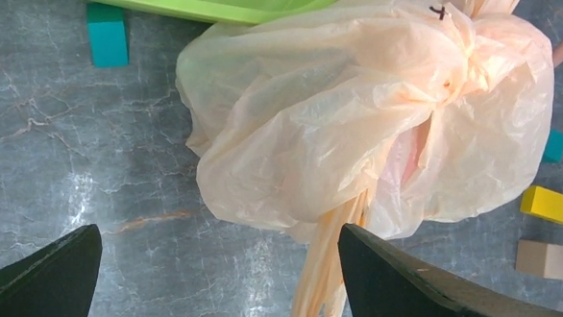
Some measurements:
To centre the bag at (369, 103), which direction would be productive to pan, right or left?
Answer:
right
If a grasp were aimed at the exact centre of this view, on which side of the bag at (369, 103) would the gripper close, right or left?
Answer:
left
